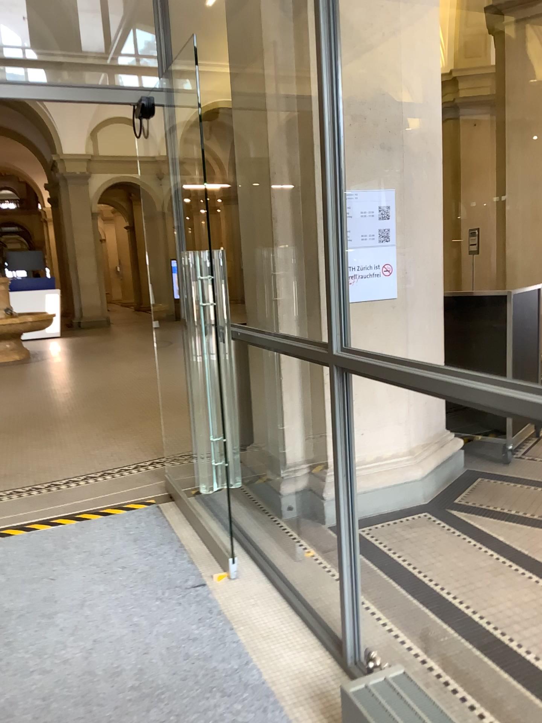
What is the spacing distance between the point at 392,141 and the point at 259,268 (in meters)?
1.04

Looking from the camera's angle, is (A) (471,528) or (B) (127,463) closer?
(A) (471,528)

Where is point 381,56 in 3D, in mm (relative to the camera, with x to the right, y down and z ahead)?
(592, -1644, 3260)

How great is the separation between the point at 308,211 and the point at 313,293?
45 centimetres

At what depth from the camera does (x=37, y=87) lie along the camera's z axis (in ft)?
10.7

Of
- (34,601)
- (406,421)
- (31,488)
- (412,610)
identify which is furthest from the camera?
(31,488)

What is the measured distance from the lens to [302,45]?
3084 millimetres

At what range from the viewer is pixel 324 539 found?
3.14 metres

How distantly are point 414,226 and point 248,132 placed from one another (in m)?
1.12

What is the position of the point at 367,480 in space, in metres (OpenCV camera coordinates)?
(0.56, 0.71, 3.52)

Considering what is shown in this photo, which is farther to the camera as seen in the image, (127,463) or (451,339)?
(127,463)

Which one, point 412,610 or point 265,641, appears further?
point 412,610

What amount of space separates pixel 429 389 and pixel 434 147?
102 inches

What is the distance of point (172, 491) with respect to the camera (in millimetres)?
4004

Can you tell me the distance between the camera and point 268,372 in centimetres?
350

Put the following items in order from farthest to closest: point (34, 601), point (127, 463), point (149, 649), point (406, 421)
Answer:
point (127, 463) > point (406, 421) > point (34, 601) > point (149, 649)

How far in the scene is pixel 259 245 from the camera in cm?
354

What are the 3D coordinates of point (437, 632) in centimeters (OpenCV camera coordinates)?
(65, 107, 234)

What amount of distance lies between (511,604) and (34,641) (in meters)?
1.95

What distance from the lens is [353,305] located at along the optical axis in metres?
3.34

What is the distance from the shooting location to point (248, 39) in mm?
3420

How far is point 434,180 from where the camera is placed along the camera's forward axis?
3.58m

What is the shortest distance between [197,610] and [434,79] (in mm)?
3265
